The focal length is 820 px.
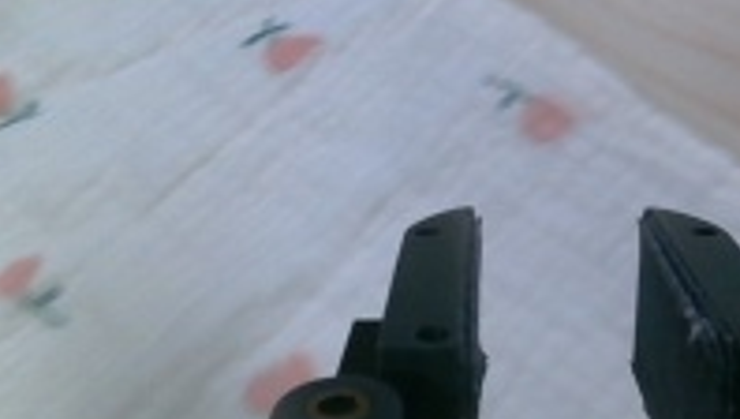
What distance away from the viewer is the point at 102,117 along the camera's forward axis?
0.832ft

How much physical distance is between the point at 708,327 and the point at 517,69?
0.161 metres

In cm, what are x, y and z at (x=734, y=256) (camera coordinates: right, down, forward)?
(4.0, 0.5, 8.5)

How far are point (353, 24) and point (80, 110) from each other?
85 millimetres

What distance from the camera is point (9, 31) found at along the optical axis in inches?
11.37

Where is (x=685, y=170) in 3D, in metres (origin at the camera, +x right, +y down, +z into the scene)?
(0.079, -0.010, 0.194)

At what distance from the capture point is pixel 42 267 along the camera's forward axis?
227mm

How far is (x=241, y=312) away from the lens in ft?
0.667

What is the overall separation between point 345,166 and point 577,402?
0.293 ft

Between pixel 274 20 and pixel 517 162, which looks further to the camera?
pixel 274 20

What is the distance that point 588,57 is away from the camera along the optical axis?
22.2cm

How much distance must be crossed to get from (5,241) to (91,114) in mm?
45

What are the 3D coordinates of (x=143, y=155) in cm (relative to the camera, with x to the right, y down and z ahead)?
(-6.3, -1.5, 24.1)

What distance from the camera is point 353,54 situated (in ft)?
0.802

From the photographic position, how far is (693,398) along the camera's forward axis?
77mm

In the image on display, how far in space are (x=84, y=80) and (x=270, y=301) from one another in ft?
0.354

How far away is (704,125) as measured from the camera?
0.200 meters

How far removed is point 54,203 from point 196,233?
0.152 feet

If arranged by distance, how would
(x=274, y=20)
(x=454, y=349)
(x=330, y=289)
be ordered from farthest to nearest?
1. (x=274, y=20)
2. (x=330, y=289)
3. (x=454, y=349)

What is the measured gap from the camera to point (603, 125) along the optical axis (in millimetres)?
208

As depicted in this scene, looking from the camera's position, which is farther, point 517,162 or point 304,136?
point 304,136

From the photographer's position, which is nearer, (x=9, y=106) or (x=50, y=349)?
(x=50, y=349)

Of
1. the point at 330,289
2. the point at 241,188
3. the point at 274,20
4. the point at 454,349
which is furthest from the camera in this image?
the point at 274,20
